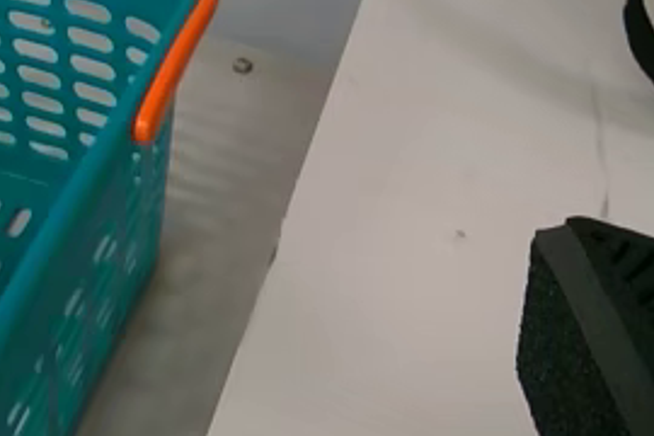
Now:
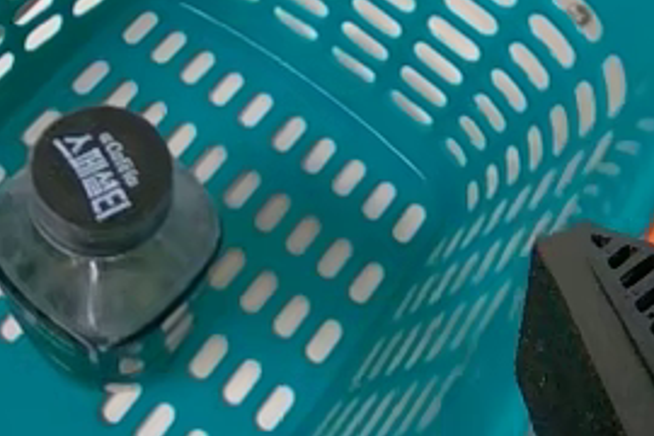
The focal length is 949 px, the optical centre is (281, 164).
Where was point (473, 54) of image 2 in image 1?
[112, 100]
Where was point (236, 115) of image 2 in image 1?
out of view
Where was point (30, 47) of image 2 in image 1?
out of view
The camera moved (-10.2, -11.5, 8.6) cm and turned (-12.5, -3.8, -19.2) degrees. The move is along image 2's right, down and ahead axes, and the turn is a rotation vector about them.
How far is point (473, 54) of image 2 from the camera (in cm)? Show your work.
Same point in image 1: (112, 100)
Lens distortion: small
Without the rotation = (112, 100) rotated by (12.5, 3.8, 19.2) degrees = (236, -154)
Disparity in x = 236 - 473 = -237 px
Pixels from centre = 236 - 281 = -45 px
Depth = (focal length × move right - pixels from centre × move ahead) / disparity = (949 × (-10.2) - (-45) × 8.6) / (-237) = (-9679.8 - (-387)) / (-237) = -9292.8 / (-237) = 39.2 cm
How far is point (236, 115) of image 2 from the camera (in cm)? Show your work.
Same point in image 1: out of view, so can't triangulate
Estimated depth ≈ 45.7 cm
